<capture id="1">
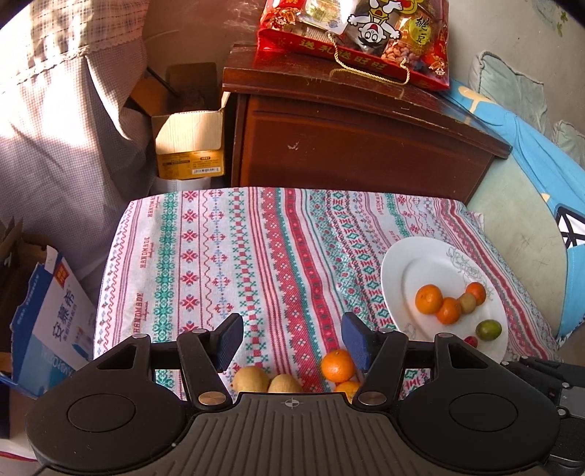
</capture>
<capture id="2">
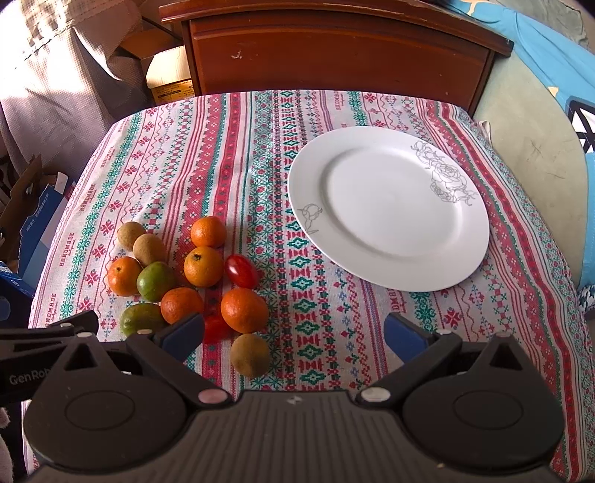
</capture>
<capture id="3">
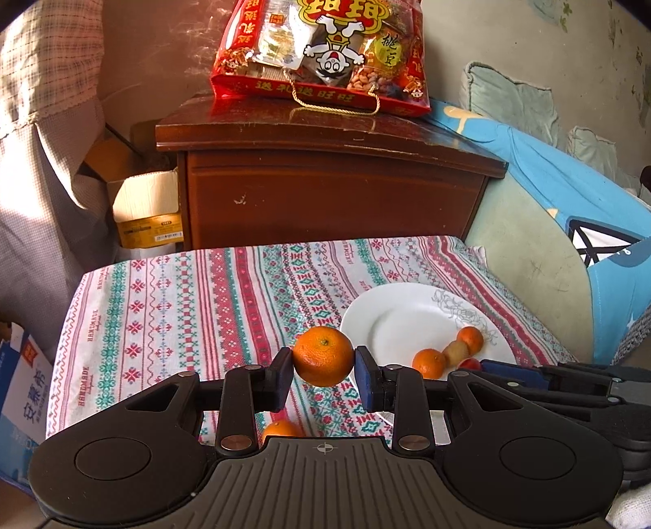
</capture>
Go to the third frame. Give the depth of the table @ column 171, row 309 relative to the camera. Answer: 11.3 inches
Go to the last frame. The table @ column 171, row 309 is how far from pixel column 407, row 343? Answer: 9.8 inches
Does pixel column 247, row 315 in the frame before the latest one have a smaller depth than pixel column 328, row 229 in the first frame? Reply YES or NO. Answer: YES
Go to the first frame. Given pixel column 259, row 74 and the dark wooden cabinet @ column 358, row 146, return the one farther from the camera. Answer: the dark wooden cabinet @ column 358, row 146
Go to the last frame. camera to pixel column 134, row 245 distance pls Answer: 18.1 inches
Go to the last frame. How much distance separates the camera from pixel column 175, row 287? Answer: 12.0 inches
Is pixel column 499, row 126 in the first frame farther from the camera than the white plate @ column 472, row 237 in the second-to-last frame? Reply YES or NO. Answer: YES
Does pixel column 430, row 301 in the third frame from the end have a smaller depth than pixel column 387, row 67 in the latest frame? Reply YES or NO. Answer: YES
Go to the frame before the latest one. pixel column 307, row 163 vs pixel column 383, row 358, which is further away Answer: pixel column 307, row 163
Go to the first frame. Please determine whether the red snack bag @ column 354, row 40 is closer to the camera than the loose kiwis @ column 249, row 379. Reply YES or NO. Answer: NO
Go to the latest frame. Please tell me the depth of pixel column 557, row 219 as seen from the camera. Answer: 12.8 inches
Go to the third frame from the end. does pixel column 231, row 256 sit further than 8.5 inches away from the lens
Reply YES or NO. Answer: YES
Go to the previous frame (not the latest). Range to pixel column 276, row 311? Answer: 7.8 inches
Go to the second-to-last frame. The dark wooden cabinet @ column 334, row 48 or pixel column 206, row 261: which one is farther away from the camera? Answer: the dark wooden cabinet @ column 334, row 48
